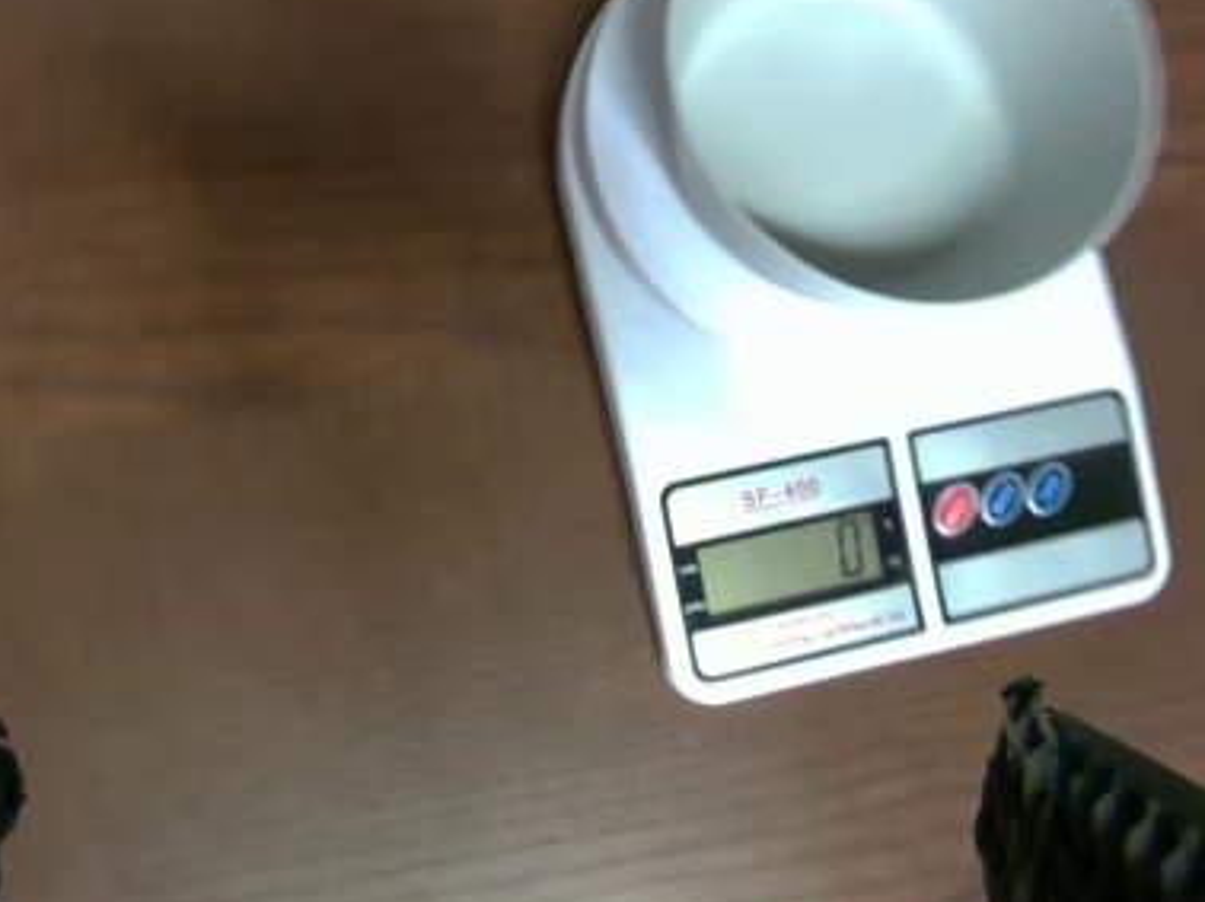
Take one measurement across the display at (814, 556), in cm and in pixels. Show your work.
Physical size: about 5.2 cm
Endpoints: (701, 582), (878, 543)
Size in the image = sqrt((878 - 701)^2 + (582 - 543)^2) = 181 px
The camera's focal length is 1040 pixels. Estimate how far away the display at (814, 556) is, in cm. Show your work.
Distance from the camera = focal length * physical size / size in the image = 1040 * 5.2 / 181 = 29.9 cm
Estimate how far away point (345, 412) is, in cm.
30.0
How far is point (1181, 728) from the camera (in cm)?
30.7
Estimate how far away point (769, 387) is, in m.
0.288
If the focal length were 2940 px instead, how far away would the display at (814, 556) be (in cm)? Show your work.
Distance from the camera = focal length * physical size / size in the image = 2940 * 5.2 / 181 = 84.5 cm
